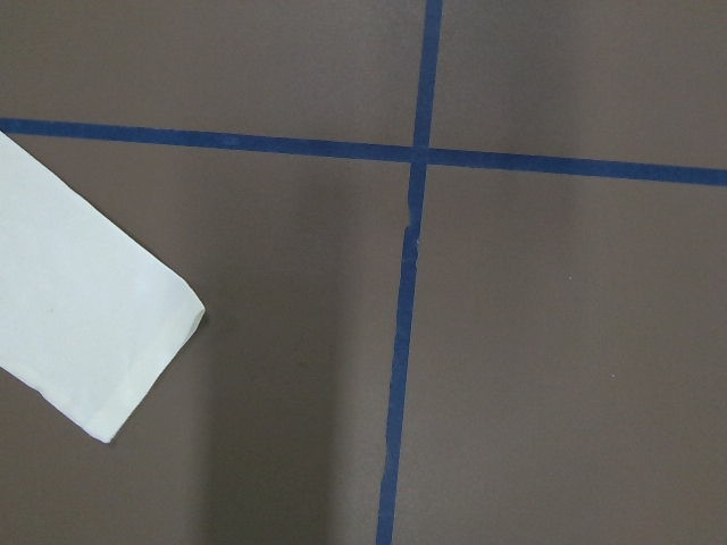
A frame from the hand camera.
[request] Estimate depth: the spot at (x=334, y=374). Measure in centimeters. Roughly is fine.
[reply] 34 centimeters
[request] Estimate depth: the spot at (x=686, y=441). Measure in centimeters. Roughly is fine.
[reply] 32 centimeters
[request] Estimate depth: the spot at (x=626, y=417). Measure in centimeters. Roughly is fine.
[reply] 33 centimeters
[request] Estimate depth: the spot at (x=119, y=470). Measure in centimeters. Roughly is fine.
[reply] 35 centimeters
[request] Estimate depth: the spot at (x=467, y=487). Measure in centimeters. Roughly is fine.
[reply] 33 centimeters
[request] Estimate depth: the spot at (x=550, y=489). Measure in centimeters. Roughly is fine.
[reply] 33 centimeters
